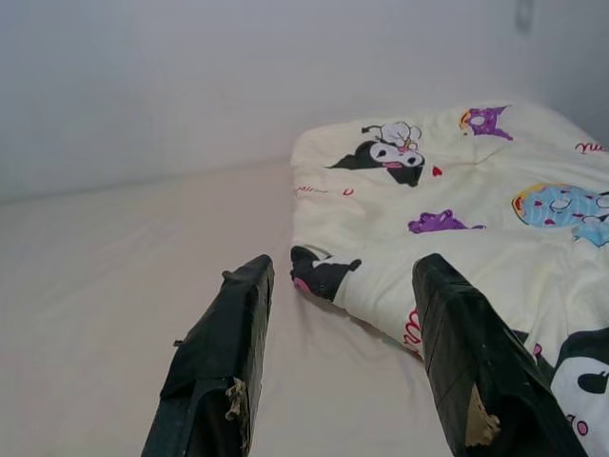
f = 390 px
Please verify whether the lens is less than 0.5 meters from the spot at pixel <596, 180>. No.
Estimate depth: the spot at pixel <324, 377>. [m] Roughly 0.496 meters.
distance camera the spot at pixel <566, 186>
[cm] Roughly 65.2 centimeters.
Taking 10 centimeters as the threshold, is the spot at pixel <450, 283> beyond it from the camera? No.
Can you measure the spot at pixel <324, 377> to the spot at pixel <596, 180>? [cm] Roughly 57.0 centimeters.
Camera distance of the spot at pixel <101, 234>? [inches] Roughly 35.8 inches.
